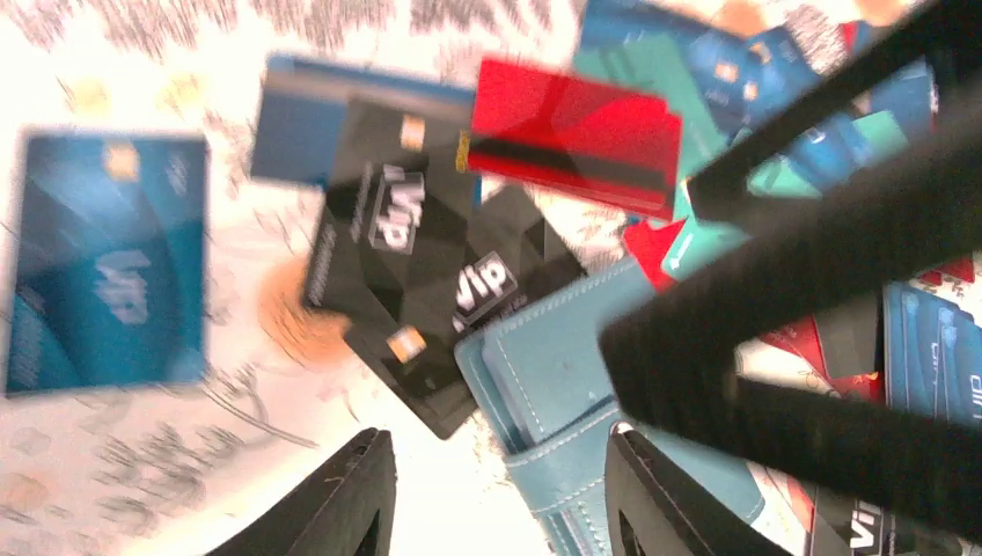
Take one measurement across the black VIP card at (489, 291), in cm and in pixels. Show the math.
Physical span ≈ 8.9 cm
Edges: (392, 390), (552, 229)
Span in pixels = sqrt((552 - 392)^2 + (390 - 229)^2) = 227 px
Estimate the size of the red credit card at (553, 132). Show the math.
Physical span ≈ 9.4 cm
Edges: (472, 113), (676, 161)
Span in pixels = sqrt((676 - 472)^2 + (161 - 113)^2) = 210 px
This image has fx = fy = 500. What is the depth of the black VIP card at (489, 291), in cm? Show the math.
Distance = focal length * physical span / span in pixels = 500 * 8.9 / 227 = 19.6 cm
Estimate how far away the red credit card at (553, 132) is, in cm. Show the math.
Distance = focal length * physical span / span in pixels = 500 * 9.4 / 210 = 22.4 cm
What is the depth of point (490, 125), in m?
0.209
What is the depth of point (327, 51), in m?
0.200
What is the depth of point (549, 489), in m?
0.168
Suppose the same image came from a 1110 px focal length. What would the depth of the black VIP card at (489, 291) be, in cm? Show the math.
Distance = focal length * physical span / span in pixels = 1110 * 8.9 / 227 = 43.5 cm
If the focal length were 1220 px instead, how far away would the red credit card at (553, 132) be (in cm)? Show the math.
Distance = focal length * physical span / span in pixels = 1220 * 9.4 / 210 = 54.6 cm
